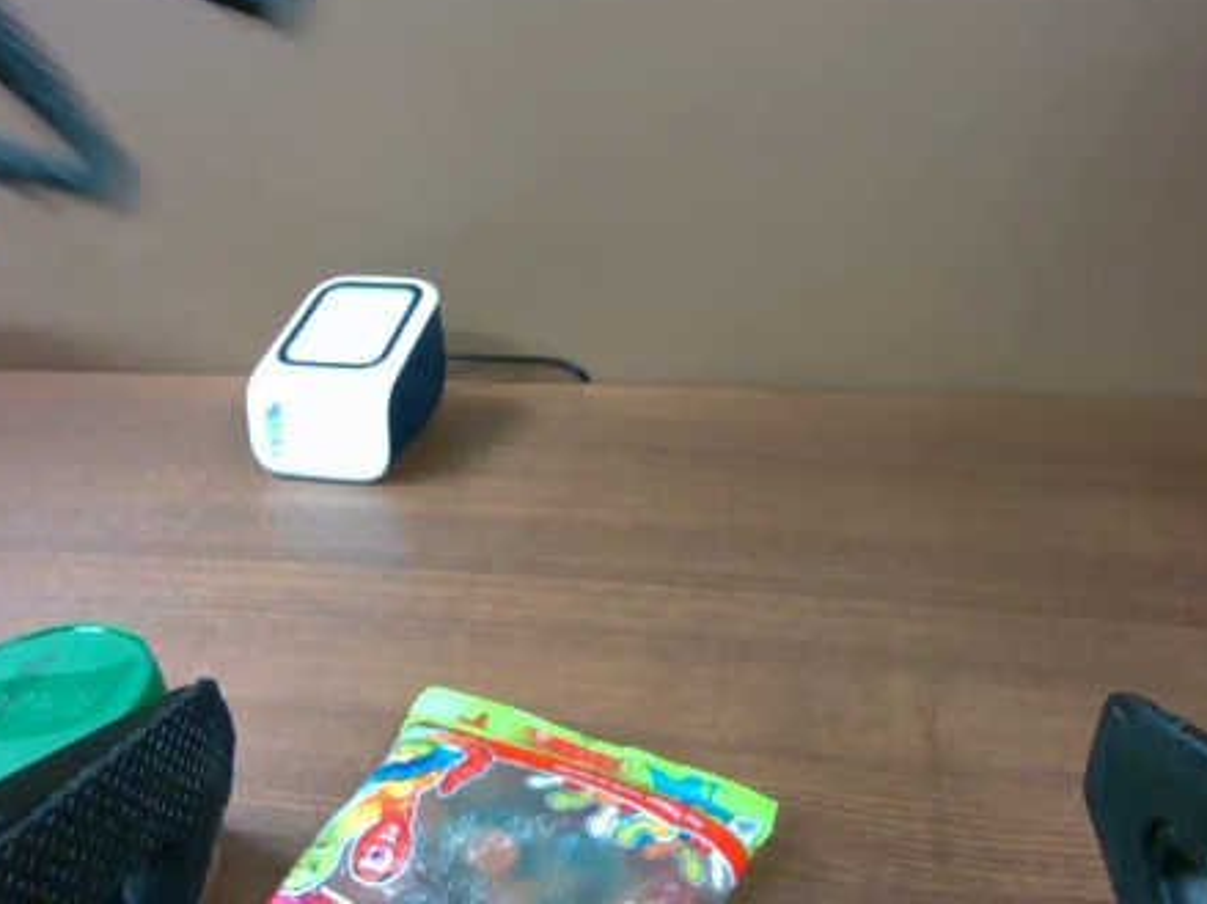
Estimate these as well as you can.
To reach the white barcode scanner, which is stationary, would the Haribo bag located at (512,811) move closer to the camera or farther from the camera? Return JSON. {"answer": "farther"}
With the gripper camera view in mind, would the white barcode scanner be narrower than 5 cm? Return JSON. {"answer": false}
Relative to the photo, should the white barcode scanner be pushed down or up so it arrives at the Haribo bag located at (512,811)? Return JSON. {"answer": "down"}
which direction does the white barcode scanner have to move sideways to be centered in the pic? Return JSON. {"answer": "right"}
